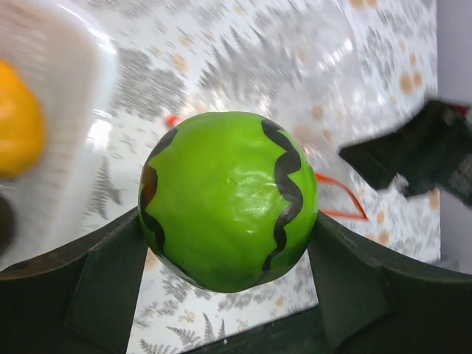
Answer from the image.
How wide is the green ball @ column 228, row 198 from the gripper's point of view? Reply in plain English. About 7.3 cm, judging by the image.
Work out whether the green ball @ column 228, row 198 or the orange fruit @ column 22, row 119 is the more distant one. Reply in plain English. the orange fruit
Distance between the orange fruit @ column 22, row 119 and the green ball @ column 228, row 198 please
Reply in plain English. Close to 18.0 cm.
